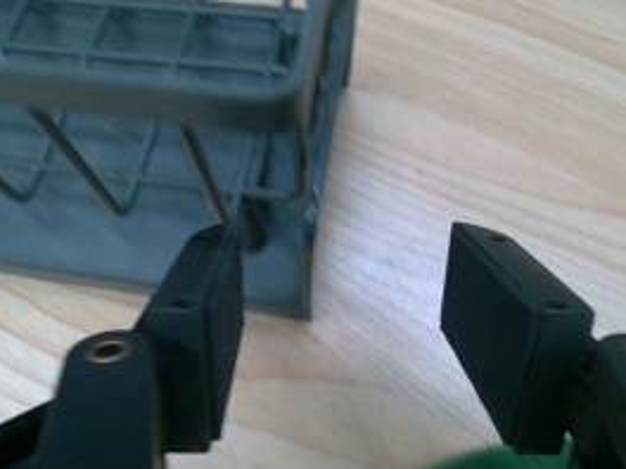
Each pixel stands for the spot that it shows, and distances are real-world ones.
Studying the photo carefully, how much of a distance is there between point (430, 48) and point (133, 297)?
14.7 centimetres

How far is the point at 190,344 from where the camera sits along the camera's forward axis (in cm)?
7.1

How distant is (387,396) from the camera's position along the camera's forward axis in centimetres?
15.2

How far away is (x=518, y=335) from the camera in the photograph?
7.6 cm

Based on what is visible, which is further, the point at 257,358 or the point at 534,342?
the point at 257,358

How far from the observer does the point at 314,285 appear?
16.7 centimetres

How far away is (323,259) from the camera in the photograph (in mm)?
170

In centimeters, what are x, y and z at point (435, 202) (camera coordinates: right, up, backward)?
(4.2, 1.1, -17.9)

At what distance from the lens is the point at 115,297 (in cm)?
16.6

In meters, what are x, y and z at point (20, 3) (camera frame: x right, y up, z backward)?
(-0.095, 0.075, -0.165)

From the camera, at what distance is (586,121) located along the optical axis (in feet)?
0.629

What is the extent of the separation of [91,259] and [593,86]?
191 mm

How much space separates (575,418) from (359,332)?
0.091 m

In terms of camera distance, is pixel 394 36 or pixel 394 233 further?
pixel 394 36

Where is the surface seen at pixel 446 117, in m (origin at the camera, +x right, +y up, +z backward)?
(0.050, 0.043, -0.193)

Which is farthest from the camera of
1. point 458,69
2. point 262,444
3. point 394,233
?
point 458,69

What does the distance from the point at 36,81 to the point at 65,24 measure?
127 millimetres

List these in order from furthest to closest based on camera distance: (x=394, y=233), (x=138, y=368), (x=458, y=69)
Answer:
(x=458, y=69) > (x=394, y=233) > (x=138, y=368)

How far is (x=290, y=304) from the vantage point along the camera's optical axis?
0.154 m

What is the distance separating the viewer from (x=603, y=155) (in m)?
0.185

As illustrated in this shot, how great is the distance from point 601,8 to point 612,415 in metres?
0.208

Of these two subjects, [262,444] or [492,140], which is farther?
[492,140]

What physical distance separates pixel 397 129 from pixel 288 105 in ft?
0.446
